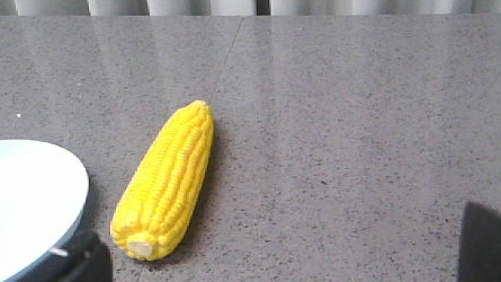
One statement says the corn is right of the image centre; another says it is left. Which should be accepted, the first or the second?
the second

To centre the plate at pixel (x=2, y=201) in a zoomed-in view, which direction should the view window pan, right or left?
left

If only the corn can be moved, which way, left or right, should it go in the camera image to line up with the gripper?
right

